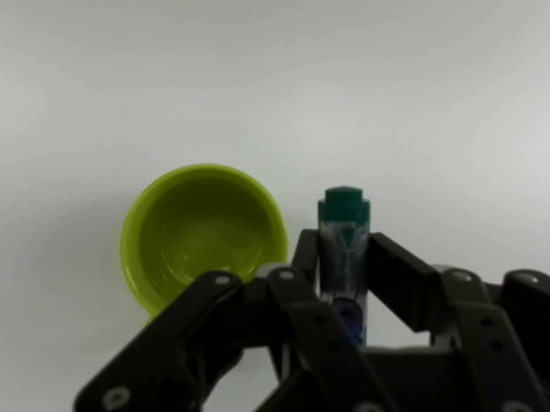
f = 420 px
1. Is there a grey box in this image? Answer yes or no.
no
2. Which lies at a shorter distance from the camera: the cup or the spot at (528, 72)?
cup
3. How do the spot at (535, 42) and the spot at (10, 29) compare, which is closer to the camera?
spot at (10, 29)
